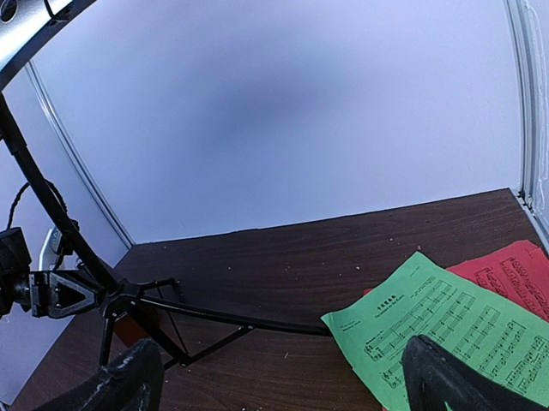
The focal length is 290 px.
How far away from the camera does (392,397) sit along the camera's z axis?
262 millimetres

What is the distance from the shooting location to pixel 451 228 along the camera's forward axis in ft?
1.500

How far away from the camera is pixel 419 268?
1.323 ft

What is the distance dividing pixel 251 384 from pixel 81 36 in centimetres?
88.5

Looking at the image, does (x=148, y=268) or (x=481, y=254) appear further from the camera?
(x=148, y=268)

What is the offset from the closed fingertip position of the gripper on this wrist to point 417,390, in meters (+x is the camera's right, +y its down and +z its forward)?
(0.045, 0.009, -0.015)

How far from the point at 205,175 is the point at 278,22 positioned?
39.0 cm

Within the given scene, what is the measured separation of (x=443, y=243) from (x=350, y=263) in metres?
0.169

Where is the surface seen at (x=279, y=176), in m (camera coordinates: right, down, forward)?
(0.001, -0.058, 0.629)

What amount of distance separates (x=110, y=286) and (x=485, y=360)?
0.465 meters

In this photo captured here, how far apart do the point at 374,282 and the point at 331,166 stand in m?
0.249

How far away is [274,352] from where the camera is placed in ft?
1.287

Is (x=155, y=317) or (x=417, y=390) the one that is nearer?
(x=417, y=390)

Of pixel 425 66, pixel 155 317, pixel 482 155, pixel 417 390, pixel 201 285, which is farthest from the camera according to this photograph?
pixel 201 285

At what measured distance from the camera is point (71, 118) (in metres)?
0.735

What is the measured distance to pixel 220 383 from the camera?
1.214 ft

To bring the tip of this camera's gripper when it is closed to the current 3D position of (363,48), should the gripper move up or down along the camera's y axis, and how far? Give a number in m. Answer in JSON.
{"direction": "up", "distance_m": 0.321}

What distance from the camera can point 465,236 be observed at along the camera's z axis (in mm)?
426

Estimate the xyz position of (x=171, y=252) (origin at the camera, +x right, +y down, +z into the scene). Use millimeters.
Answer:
(-304, 137, 779)

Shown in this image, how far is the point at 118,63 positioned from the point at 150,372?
2.411 feet

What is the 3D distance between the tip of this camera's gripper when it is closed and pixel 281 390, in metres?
0.308

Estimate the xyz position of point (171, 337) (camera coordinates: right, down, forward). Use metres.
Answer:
(-0.202, 0.255, 0.488)

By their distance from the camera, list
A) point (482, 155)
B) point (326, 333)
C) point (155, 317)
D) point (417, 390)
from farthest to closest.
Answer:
point (155, 317)
point (482, 155)
point (326, 333)
point (417, 390)

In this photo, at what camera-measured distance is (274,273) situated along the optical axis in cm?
54.9

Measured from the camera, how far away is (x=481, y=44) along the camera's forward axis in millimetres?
360

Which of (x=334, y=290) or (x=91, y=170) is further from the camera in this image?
(x=91, y=170)

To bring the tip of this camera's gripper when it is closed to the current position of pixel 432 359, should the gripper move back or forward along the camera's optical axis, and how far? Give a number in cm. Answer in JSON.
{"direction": "back", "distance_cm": 2.1}
